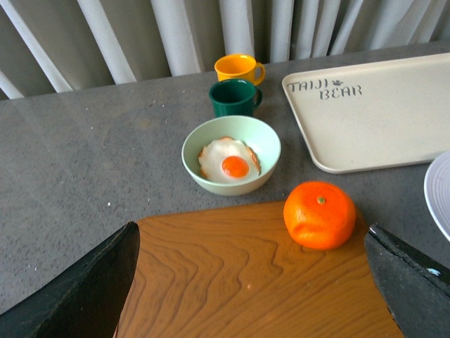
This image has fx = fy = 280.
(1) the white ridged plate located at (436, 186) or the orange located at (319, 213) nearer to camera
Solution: orange
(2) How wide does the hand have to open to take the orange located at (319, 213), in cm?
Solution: 7.1
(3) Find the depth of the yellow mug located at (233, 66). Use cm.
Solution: 53.9
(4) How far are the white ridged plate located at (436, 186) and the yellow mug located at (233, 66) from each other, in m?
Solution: 0.385
